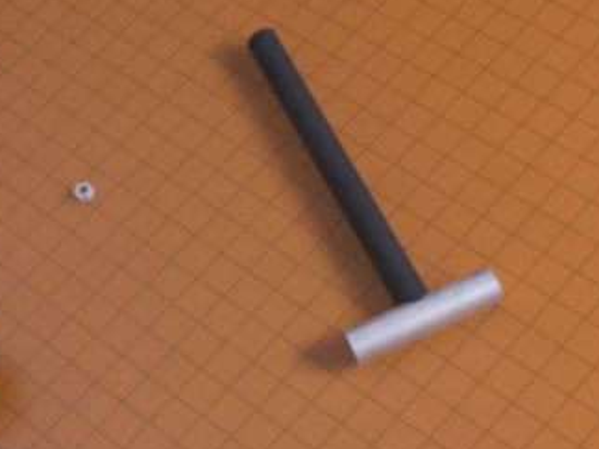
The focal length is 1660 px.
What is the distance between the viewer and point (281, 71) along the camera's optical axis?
1.293 metres

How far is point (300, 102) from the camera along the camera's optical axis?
1273 millimetres

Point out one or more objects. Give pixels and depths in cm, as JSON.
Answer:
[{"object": "hammer", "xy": [368, 224], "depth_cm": 120.1}]

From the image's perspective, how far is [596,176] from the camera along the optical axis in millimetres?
1226

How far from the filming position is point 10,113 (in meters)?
1.346

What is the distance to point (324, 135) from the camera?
1252 millimetres

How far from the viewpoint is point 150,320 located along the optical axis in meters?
1.213

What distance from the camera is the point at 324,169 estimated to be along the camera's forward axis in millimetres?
1240

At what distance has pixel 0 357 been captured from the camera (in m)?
1.214

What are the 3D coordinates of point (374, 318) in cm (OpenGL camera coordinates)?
(5.1, -6.5, -115.8)
